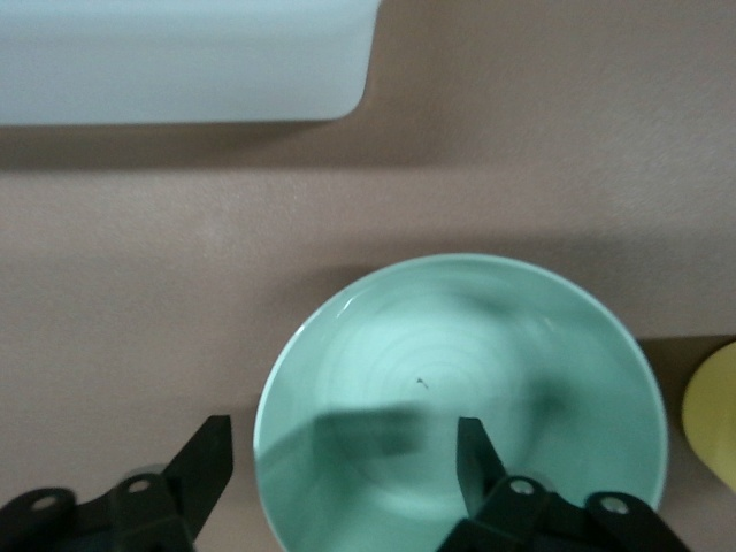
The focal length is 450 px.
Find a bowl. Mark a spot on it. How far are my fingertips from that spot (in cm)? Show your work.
Where the fingertips would meet: pixel (343, 449), depth ~ 16.4 cm
Bowl: pixel (460, 368), depth ~ 17.1 cm
Ahead = object depth - fingertip depth = 17.1 - 16.4 = 0.7 cm
Right of the fingertips ~ 4.5 cm
Down from the fingertips ~ -2.9 cm
Straight-line distance = sqrt(ahead**2 + right**2 + down**2) = sqrt(0.7**2 + 4.5**2 + (-2.9)**2) = 5.4 cm
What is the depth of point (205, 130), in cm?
16.2
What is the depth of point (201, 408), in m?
0.175
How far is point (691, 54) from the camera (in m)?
0.159
